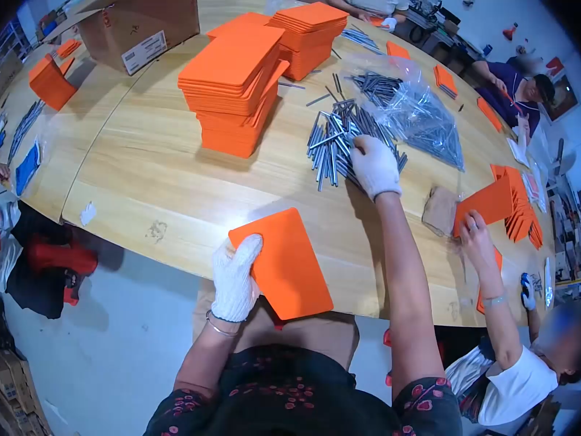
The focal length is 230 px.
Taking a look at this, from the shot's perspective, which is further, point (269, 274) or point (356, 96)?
point (356, 96)

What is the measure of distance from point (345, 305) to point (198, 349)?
0.874ft

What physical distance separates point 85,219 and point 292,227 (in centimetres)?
42.5

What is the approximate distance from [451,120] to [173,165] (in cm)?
78.7

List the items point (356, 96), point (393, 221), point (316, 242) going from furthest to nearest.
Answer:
1. point (356, 96)
2. point (316, 242)
3. point (393, 221)

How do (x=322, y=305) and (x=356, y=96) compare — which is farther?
(x=356, y=96)

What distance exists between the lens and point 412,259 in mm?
314

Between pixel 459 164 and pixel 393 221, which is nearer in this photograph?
pixel 393 221

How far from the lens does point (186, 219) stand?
35.8 centimetres

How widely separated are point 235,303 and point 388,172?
31.2cm

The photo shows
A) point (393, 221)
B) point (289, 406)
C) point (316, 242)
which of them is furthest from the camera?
point (316, 242)

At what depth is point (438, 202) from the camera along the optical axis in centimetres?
44.3

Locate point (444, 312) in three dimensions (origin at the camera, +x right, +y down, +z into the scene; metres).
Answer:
(0.367, 0.215, 0.404)

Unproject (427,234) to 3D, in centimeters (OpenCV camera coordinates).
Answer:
(31.3, 3.4, 44.2)

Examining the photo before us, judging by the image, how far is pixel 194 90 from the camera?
0.250m

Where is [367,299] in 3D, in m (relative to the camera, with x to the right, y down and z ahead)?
(0.142, 0.147, 0.377)

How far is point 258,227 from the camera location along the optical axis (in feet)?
0.948

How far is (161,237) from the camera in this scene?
0.342 metres

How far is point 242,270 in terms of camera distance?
0.920ft

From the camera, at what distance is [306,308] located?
35.1 cm

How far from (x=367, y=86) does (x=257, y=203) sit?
460 millimetres

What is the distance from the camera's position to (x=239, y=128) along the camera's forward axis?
32.4 cm

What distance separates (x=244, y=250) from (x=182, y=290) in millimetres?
836
